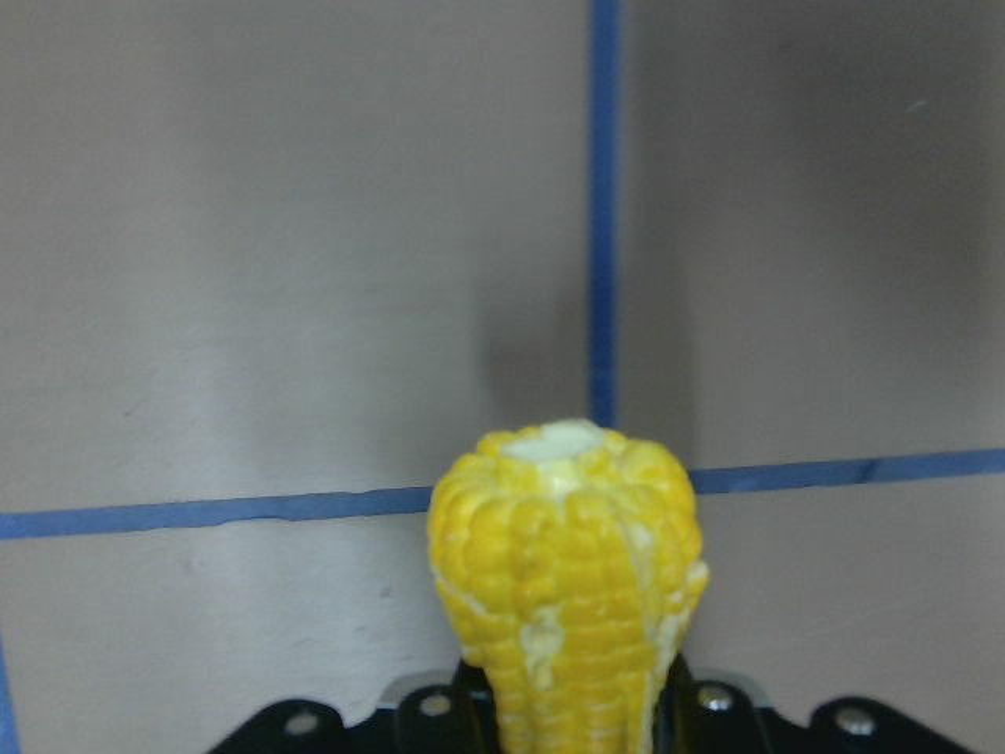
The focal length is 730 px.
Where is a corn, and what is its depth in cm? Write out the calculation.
Location: (570, 574)
Edges: (448, 613), (707, 569)
Size in pixels = √((707 − 448)² + (613 − 569)²) = 263 px
Actual size ≈ 4.3 cm
Distance = focal length × actual size / size in pixels = 730 × 4.3 / 263 = 11.9 cm
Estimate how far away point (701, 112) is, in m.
0.25
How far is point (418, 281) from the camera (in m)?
0.26
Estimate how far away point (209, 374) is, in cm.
25.9
